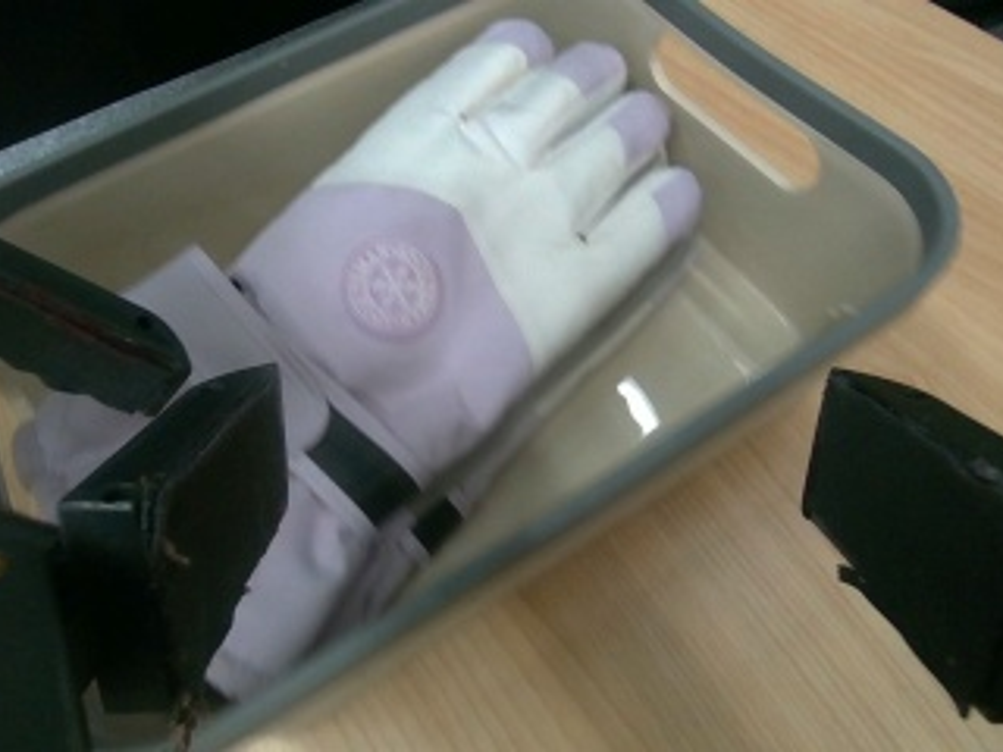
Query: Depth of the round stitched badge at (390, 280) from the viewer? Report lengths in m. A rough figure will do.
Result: Around 0.20 m
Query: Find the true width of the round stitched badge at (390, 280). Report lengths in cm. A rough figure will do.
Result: Around 3 cm
